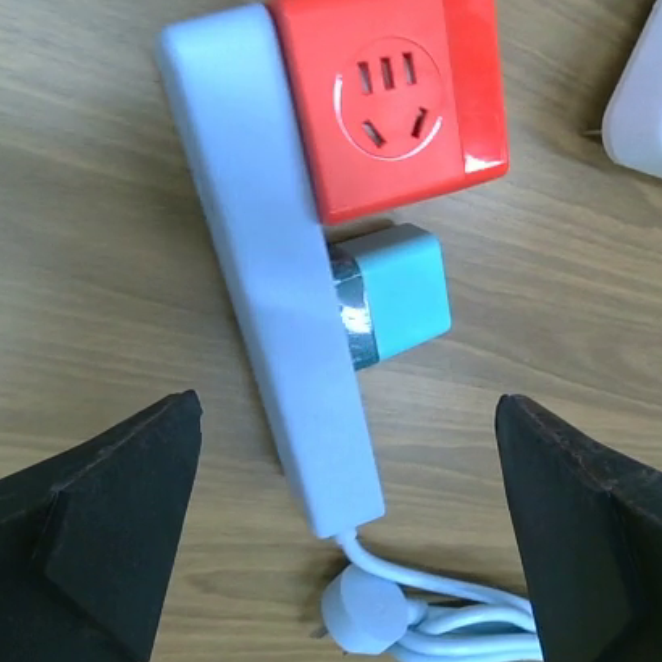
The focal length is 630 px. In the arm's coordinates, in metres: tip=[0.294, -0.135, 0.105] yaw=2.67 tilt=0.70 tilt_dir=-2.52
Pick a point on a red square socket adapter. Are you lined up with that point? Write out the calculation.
Red square socket adapter: pixel (391, 55)
Spot straight below the gripper: (297, 351)
Error right in the image ≈ 0.024 m
Error up in the image ≈ 0.082 m
Image right, in the arm's axes = (cos(yaw), sin(yaw)) = (cos(2.67), sin(2.67)) = (-0.891, 0.454)
Image up, in the arm's axes = (-sin(yaw), cos(yaw)) = (-0.454, -0.891)
Move = error right · image right + error up · image up = 0.024 · (-0.891, 0.454) + 0.082 · (-0.454, -0.891) = (-0.059, -0.062) m
Target = tip + move = (0.294, -0.135) + (-0.059, -0.062) = (0.235, -0.197) m
Distance to move = √((-0.059)² + (-0.062)²) = 0.086 m
Lined up (within 0.02 m)? 0.086 ≥ 0.02, so no
